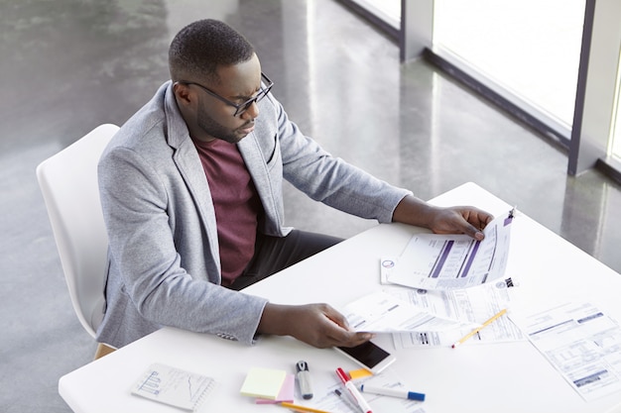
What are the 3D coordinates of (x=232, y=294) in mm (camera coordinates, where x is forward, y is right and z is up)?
(2090, -197, -223)

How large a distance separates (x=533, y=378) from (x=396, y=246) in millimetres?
589

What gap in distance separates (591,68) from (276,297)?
237 cm

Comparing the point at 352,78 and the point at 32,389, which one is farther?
the point at 352,78

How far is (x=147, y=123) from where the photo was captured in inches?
87.1

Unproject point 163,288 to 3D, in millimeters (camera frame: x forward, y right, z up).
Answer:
(2105, -375, -210)

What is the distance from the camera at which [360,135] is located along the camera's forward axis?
4.60 metres

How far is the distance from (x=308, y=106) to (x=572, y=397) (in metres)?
3.28

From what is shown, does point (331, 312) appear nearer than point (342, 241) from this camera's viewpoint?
Yes

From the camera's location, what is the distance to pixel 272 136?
8.23 ft

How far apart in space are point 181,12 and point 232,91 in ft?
14.1

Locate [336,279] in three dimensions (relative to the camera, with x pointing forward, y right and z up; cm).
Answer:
(220, 7, -19)

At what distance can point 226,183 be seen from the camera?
245cm

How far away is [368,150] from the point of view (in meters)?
4.46

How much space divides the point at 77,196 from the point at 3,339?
1.12 metres

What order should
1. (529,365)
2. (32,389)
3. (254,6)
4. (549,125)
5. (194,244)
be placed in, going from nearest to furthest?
(529,365), (194,244), (32,389), (549,125), (254,6)

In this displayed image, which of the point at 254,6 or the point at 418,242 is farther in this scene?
the point at 254,6

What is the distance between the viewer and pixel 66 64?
5.52m

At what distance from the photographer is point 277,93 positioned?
5.00 meters

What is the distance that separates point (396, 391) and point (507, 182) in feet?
8.07

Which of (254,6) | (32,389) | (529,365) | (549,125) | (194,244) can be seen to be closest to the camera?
(529,365)

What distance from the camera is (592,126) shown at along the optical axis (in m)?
3.99

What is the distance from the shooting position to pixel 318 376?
1.90 meters
